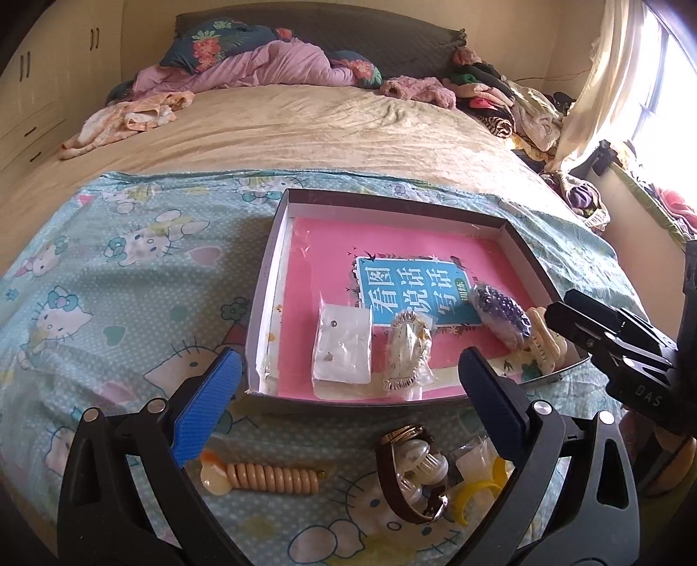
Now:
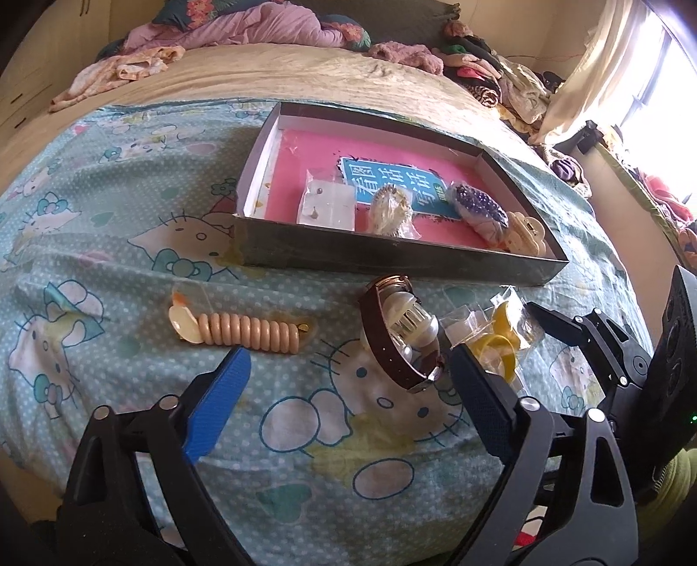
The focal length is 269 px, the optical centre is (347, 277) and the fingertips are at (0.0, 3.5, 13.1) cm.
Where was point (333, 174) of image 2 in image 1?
[349, 287]
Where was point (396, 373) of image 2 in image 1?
[404, 515]
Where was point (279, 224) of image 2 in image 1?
[296, 401]
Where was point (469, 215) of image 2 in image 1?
[491, 321]
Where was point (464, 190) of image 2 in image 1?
[487, 295]
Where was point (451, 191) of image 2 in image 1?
[473, 295]
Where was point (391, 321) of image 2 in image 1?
[403, 471]
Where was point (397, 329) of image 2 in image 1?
[408, 475]
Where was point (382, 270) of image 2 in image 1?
[398, 416]
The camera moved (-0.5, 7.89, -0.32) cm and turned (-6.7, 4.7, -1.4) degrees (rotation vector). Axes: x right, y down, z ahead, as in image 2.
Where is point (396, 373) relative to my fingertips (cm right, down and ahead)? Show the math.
Same point in image 1: (404, 515)
Lens distortion: too large to triangulate
Depth ~ 13.0 cm
Right of the camera ~ 2.5 cm
Down from the camera ~ 4.9 cm
From the fingertips = (right, down, depth) - fingertips = (2.5, 4.9, 13.0) - (0.0, 3.5, 13.1) = (2.5, 1.4, -0.1) cm
Is that point where the fingertips would close? maybe
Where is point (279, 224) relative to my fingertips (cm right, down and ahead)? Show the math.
Same point in image 1: (296, 401)
Lens distortion: too large to triangulate
Depth ~ 14.0 cm
Right of the camera ~ -3.7 cm
Down from the camera ~ -2.8 cm
From the fingertips = (right, down, depth) - fingertips = (-3.7, -2.8, 14.0) - (0.0, 3.5, 13.1) = (-3.7, -6.3, 0.9) cm
Is that point where the fingertips would close? no
